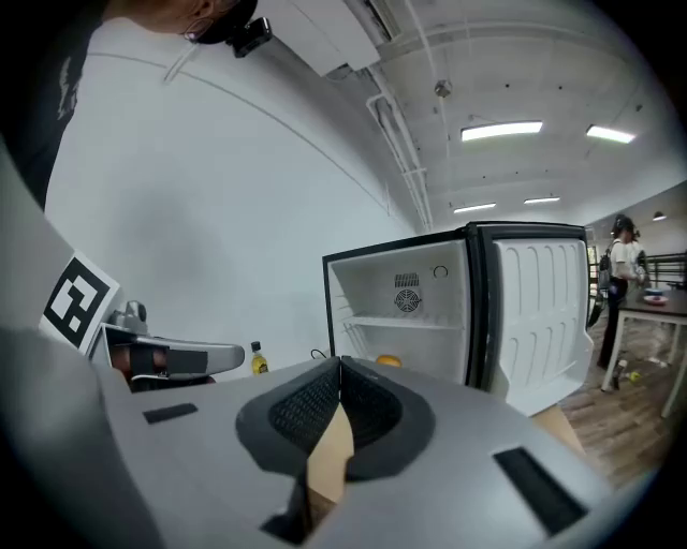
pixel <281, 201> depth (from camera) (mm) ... 699
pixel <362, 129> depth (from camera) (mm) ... 1717
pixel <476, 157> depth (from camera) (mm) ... 2198
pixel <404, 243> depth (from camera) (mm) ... 357
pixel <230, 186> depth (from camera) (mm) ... 491
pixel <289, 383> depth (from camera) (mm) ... 75
